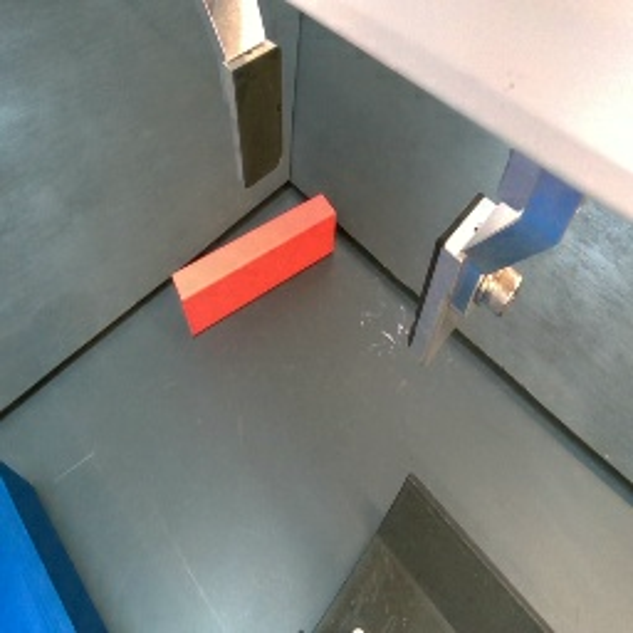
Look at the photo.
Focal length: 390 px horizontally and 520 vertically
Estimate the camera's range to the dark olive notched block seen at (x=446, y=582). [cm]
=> 23.6 centimeters
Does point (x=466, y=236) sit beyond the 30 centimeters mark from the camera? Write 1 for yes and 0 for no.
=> 0
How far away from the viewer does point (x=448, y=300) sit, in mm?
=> 122 millimeters
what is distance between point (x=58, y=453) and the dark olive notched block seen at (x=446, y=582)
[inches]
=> 11.2 inches
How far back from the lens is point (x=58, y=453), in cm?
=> 29.2 centimeters
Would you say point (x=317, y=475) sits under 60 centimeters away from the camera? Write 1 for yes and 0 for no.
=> 1
